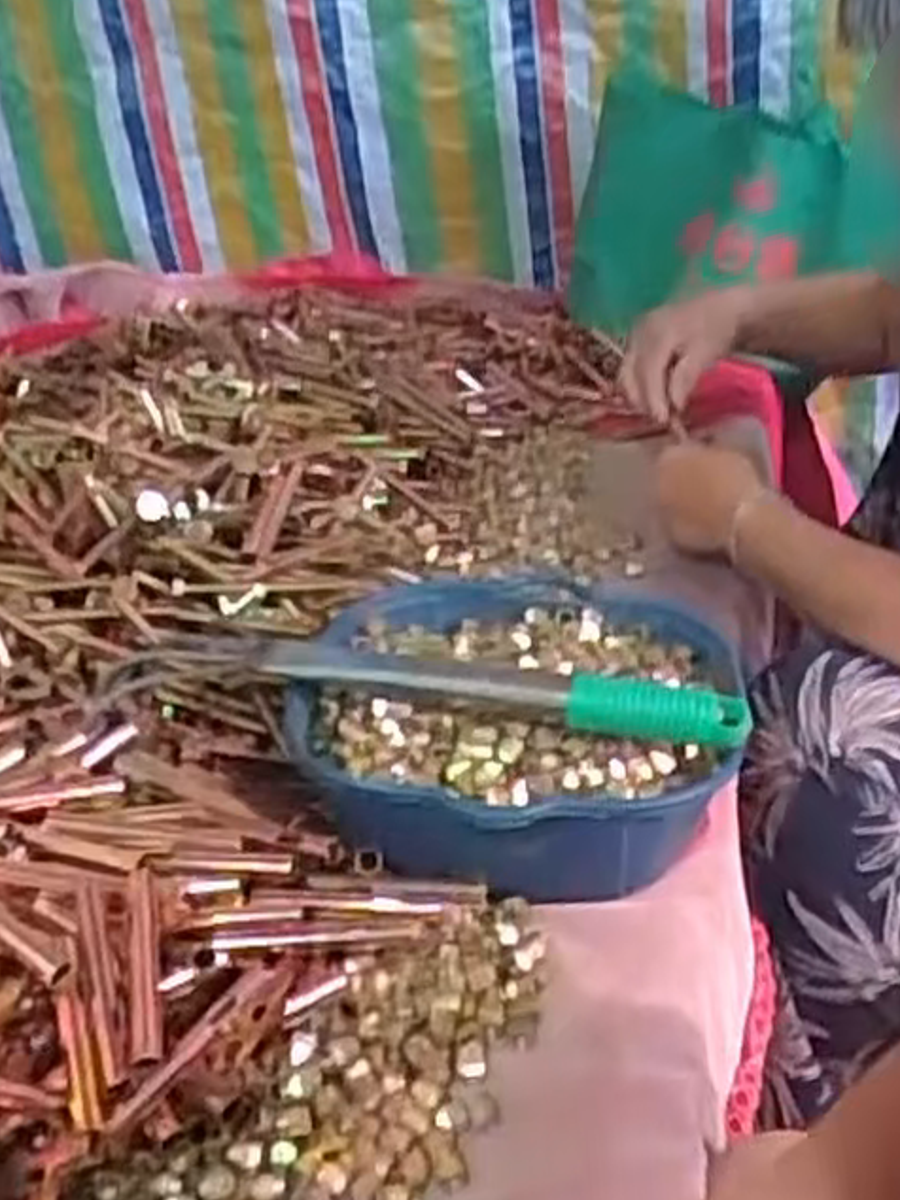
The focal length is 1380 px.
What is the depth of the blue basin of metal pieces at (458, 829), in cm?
73.2
